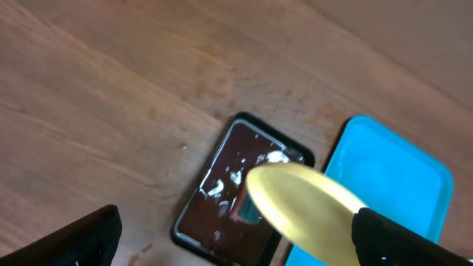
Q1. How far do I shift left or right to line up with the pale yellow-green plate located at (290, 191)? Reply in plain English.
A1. Roughly 65 mm to the right.

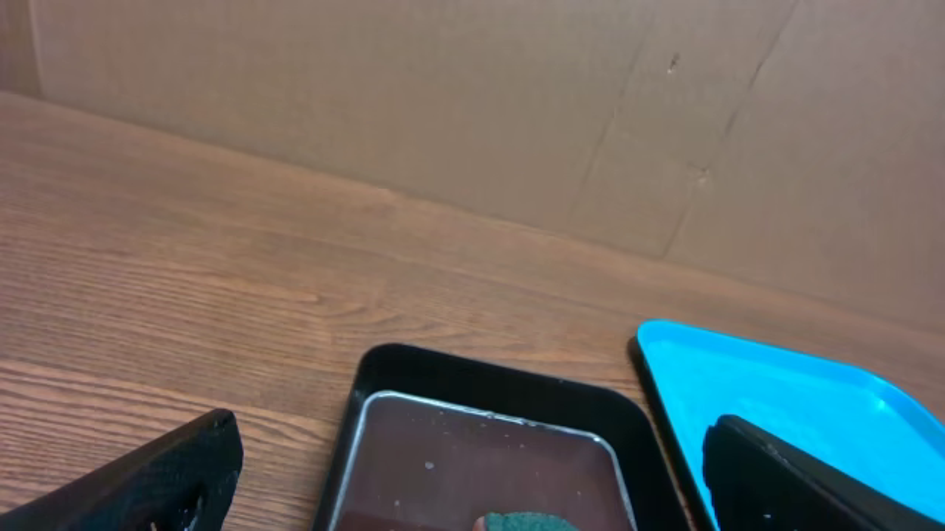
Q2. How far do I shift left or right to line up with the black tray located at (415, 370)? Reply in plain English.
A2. Roughly 38 mm to the left.

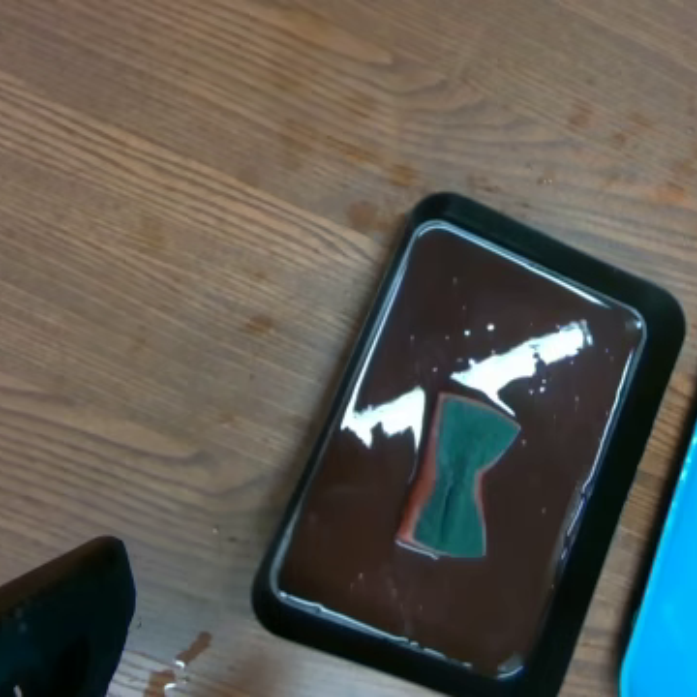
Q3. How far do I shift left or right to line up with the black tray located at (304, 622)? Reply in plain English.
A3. Roughly 78 mm to the left.

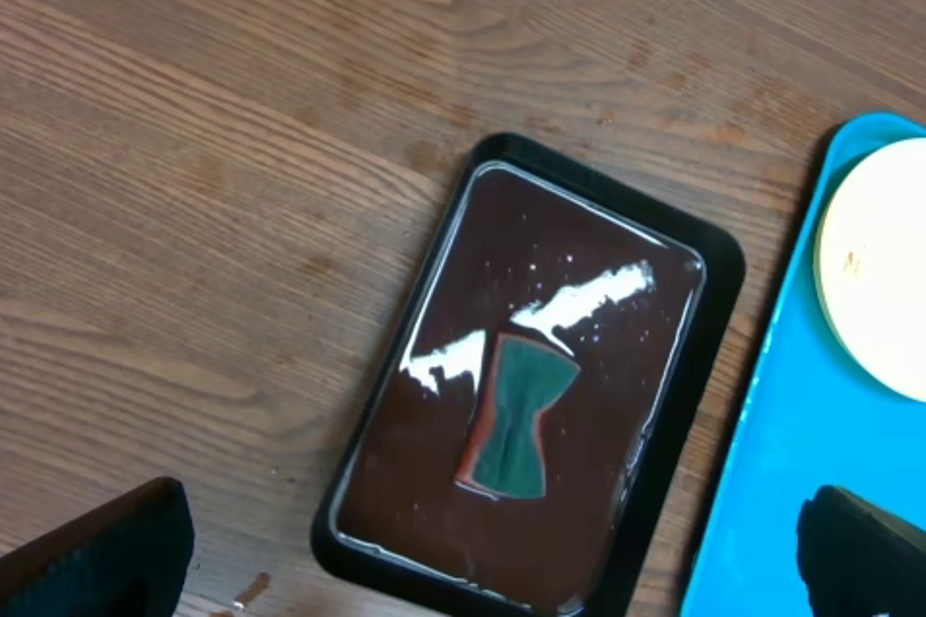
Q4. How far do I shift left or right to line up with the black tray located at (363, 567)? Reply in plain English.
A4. Roughly 78 mm to the left.

